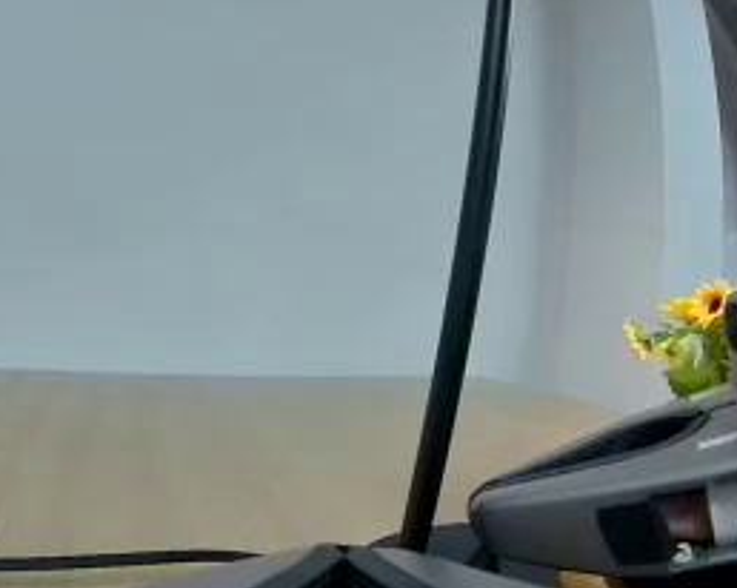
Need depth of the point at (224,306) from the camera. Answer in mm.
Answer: 615 millimeters
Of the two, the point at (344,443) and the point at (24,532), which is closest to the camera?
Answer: The point at (24,532)
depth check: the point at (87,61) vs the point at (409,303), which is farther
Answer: The point at (409,303)
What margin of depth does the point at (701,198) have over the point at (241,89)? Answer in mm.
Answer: 437 millimeters
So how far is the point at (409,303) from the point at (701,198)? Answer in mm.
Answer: 961 millimeters
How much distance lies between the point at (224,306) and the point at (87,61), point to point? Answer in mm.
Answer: 414 millimeters
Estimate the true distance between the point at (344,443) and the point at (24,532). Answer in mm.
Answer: 246 millimeters
